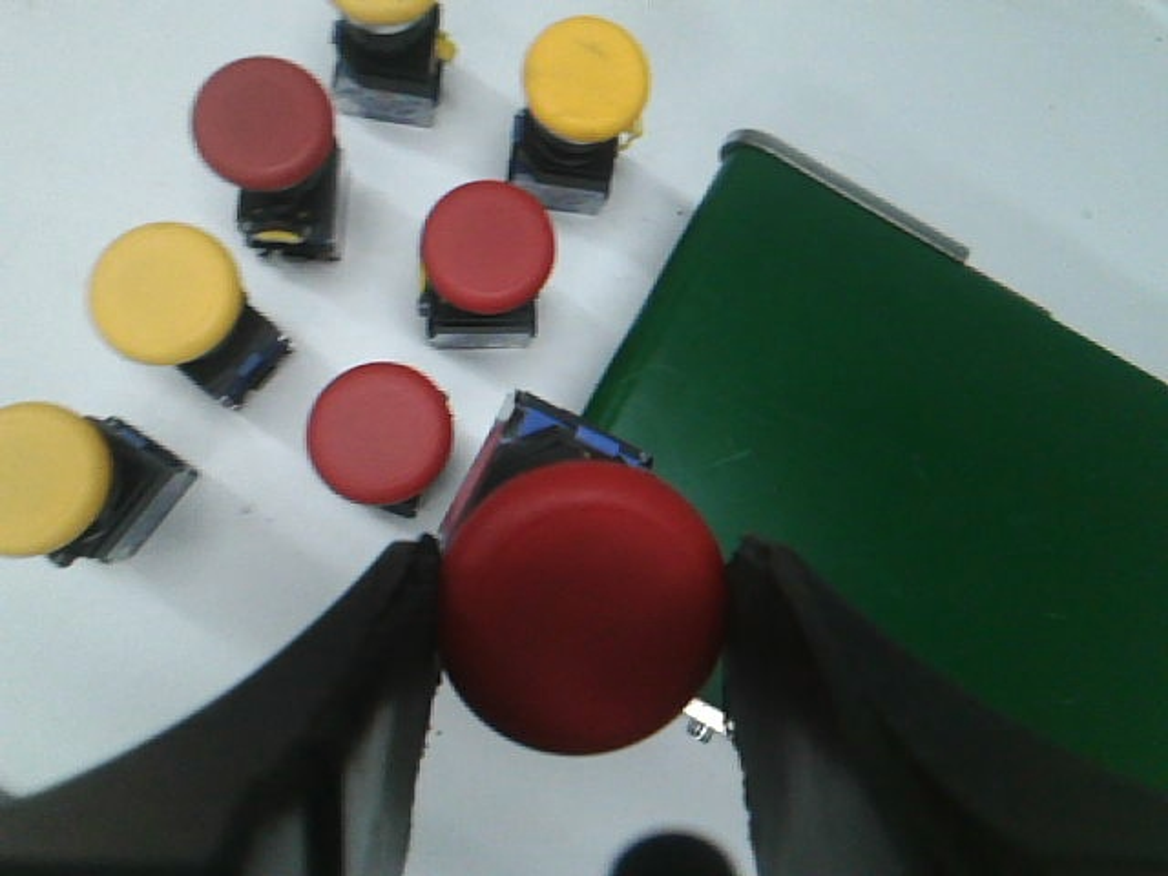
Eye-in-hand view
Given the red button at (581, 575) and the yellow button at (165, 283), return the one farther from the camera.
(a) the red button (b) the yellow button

b

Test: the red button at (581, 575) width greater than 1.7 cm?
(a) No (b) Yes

b

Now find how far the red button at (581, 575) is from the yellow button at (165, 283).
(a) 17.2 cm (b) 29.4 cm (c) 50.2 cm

a

